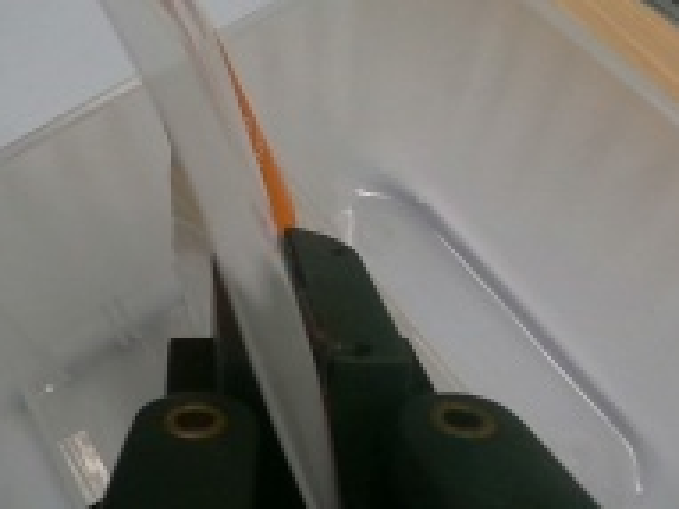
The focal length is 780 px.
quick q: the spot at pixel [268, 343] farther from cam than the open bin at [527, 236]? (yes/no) No
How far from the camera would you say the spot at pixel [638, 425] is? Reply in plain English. 23.0 centimetres, roughly.
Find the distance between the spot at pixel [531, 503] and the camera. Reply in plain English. 6.4 centimetres or so.
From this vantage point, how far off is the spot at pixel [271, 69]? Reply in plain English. About 20.2 centimetres from the camera.
